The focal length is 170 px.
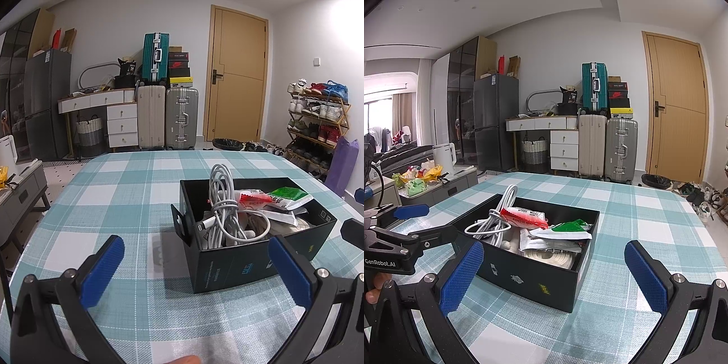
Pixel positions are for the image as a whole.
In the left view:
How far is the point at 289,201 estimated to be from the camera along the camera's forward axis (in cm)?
17.7

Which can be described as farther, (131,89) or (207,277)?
(131,89)

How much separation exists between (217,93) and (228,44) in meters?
0.775

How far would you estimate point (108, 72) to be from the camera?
5.513ft

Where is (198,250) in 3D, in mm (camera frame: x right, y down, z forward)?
(12, 51, 121)

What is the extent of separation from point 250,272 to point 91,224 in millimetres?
234

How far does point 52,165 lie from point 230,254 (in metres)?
2.222

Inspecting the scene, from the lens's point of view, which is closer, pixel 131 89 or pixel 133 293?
pixel 133 293

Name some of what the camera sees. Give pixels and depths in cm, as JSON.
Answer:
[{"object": "box", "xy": [254, 260], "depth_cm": 13.6}, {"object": "table", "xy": [130, 202], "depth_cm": 30.2}]

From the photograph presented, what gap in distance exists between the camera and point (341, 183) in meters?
0.953

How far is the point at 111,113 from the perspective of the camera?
1.655m

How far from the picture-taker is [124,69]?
4.848ft

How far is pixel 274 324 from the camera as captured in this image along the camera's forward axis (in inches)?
4.17

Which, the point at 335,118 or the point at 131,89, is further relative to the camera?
the point at 131,89

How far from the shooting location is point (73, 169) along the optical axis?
152.3cm

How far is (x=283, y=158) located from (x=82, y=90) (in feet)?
7.576

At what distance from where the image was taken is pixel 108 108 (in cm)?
162.4

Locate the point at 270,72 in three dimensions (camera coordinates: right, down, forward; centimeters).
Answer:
(126.9, -164.8, 194.3)
